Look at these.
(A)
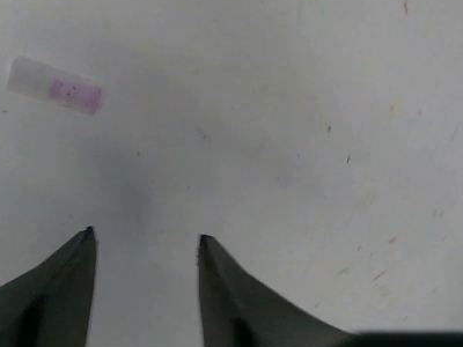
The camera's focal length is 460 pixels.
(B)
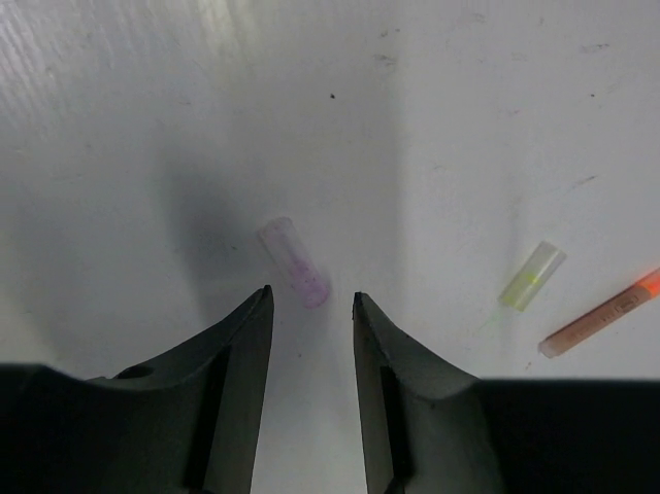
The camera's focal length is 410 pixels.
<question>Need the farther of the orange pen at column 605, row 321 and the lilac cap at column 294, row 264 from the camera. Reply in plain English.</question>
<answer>Between the orange pen at column 605, row 321 and the lilac cap at column 294, row 264, the one lying at greater depth is the orange pen.</answer>
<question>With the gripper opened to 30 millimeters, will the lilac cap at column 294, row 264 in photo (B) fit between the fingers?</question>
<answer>yep</answer>
